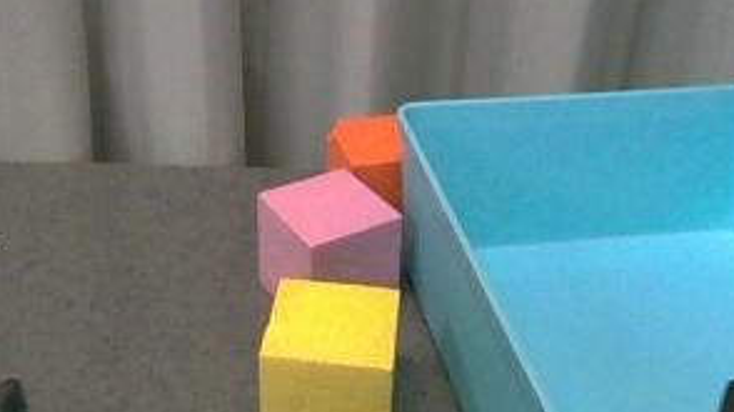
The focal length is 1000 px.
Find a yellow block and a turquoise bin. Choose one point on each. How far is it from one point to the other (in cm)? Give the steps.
Yellow block: pixel (328, 358), depth ≈ 42.8 cm
Turquoise bin: pixel (627, 253), depth ≈ 61.7 cm
Difference across the image ≈ 20.0 cm
Depth difference = 61.7 - 42.8 = 18.9 cm
Straight-line distance = √(difference across the image² + depth difference²) = √(20.0² + 18.9²) = 27.5 cm
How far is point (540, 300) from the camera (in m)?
0.573
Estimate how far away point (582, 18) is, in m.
0.664
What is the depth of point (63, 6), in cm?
67.8
